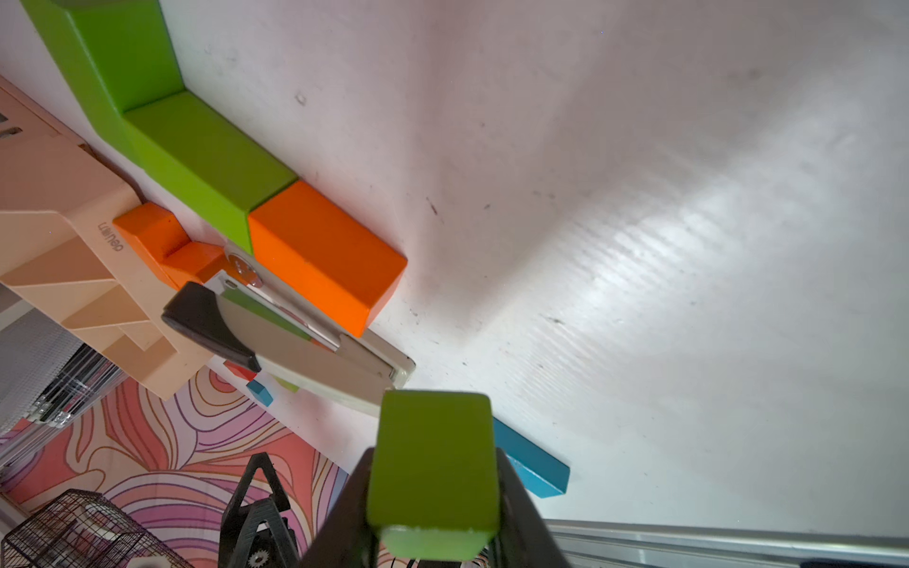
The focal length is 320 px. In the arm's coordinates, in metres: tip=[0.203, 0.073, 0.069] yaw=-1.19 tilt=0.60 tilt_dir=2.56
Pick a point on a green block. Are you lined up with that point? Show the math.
Green block: pixel (433, 478)
Spot straight below the gripper: (442, 465)
Offset right in the picture ≈ 0.003 m
Offset up in the picture ≈ 0.020 m (measured parallel to the ground, though from here the point appears below the landing spot)
Picture right, in the arm's axes = (cos(yaw), sin(yaw)) = (cos(-1.19), sin(-1.19)) = (0.372, -0.928)
Picture up, in the arm's axes = (-sin(yaw), cos(yaw)) = (0.928, 0.372)
Move = offset right * picture right + offset up * picture up = 0.003 * (0.372, -0.928) + 0.020 * (0.928, 0.372) = (0.020, 0.005) m
New position = tip + move = (0.203, 0.073) + (0.020, 0.005) = (0.223, 0.078) m
Distance to move = sqrt(0.020^2 + 0.005^2) = 0.021 m
Lined up (within 0.02 m)? 0.021 >= 0.02, so no
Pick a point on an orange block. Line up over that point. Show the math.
Orange block: pixel (320, 251)
Spot straight below the gripper: (442, 465)
Offset right in the picture ≈ -0.077 m
Offset up in the picture ≈ 0.021 m
Picture right, in the arm's axes = (cos(yaw), sin(yaw)) = (cos(-1.19), sin(-1.19)) = (0.372, -0.928)
Picture up, in the arm's axes = (-sin(yaw), cos(yaw)) = (0.928, 0.372)
Move = offset right * picture right + offset up * picture up = -0.077 * (0.372, -0.928) + 0.021 * (0.928, 0.372) = (-0.009, 0.079) m
New position = tip + move = (0.203, 0.073) + (-0.009, 0.079) = (0.194, 0.152) m
Distance to move = sqrt((-0.009)^2 + 0.079^2) = 0.080 m
Already lined up (within 0.02 m)? 0.080 >= 0.02, so no
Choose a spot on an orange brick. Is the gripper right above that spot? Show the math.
Orange brick: pixel (200, 259)
Spot straight below the gripper: (442, 465)
Offset right in the picture ≈ -0.228 m
Offset up in the picture ≈ -0.052 m (measured parallel to the ground, though from here the point appears above the landing spot)
Picture right, in the arm's axes = (cos(yaw), sin(yaw)) = (cos(-1.19), sin(-1.19)) = (0.372, -0.928)
Picture up, in the arm's axes = (-sin(yaw), cos(yaw)) = (0.928, 0.372)
Move = offset right * picture right + offset up * picture up = -0.228 * (0.372, -0.928) + (-0.052) * (0.928, 0.372) = (-0.133, 0.192) m
New position = tip + move = (0.203, 0.073) + (-0.133, 0.192) = (0.070, 0.265) m
Distance to move = sqrt((-0.133)^2 + 0.192^2) = 0.234 m
Lined up (within 0.02 m)? 0.234 >= 0.02, so no
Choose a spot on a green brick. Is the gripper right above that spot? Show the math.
Green brick: pixel (105, 38)
Spot straight below the gripper: (442, 465)
Offset right in the picture ≈ -0.153 m
Offset up in the picture ≈ 0.081 m
Picture right, in the arm's axes = (cos(yaw), sin(yaw)) = (cos(-1.19), sin(-1.19)) = (0.372, -0.928)
Picture up, in the arm's axes = (-sin(yaw), cos(yaw)) = (0.928, 0.372)
Move = offset right * picture right + offset up * picture up = -0.153 * (0.372, -0.928) + 0.081 * (0.928, 0.372) = (0.018, 0.172) m
New position = tip + move = (0.203, 0.073) + (0.018, 0.172) = (0.221, 0.245) m
Distance to move = sqrt(0.018^2 + 0.172^2) = 0.173 m
Lined up (within 0.02 m)? 0.173 >= 0.02, so no
